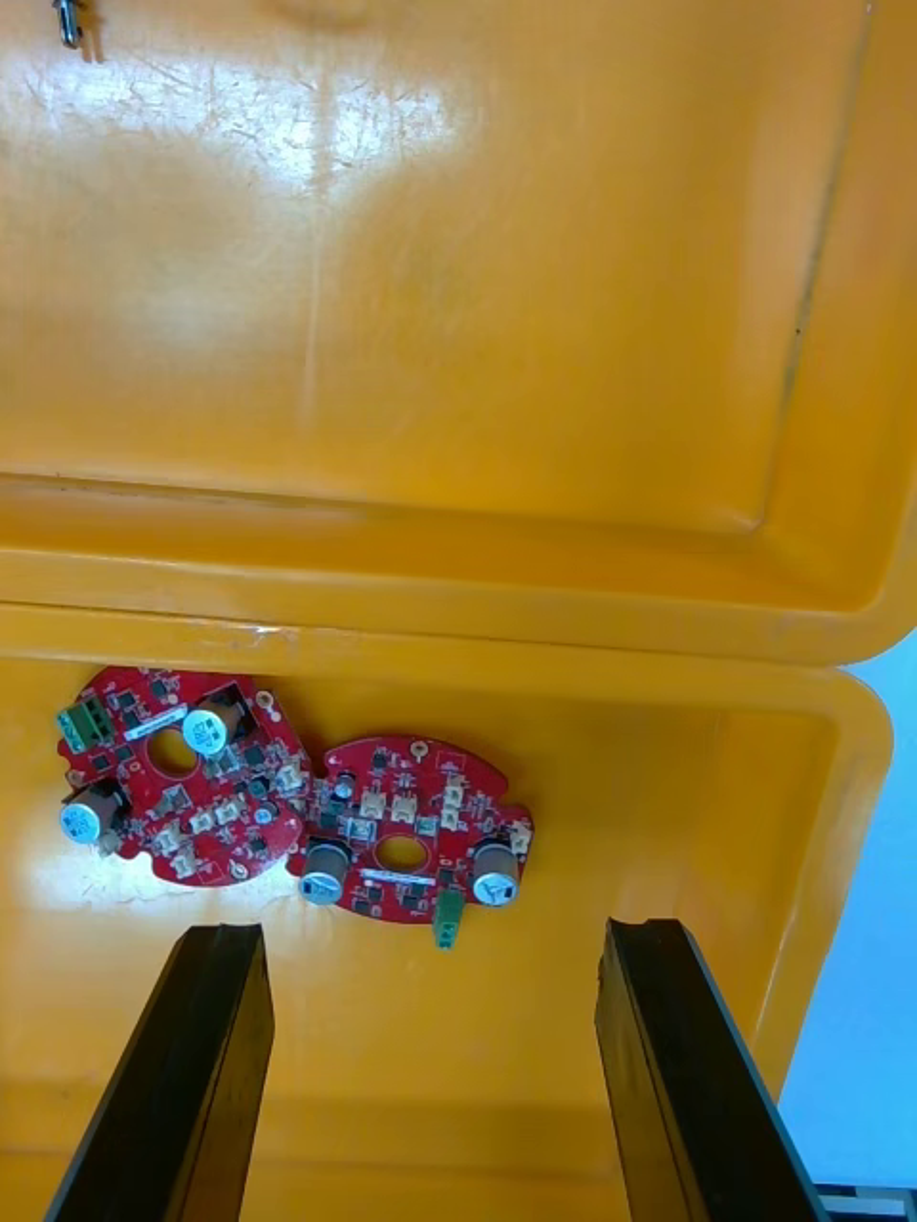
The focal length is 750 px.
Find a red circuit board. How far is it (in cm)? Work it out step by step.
Pixel: (247, 808)
Opposite edges: (69, 770), (309, 788)
Apparent size = √((309 - 69)² + (788 - 770)²) = 241 px
Physical size ≈ 8.9 cm
Distance from the camera = focal length · physical size / apparent size = 750 · 8.9 / 241 = 27.7 cm
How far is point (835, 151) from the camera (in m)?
0.22
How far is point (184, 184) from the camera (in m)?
0.22
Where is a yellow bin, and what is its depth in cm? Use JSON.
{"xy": [597, 409], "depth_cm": 24.1}
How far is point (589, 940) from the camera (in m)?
0.30
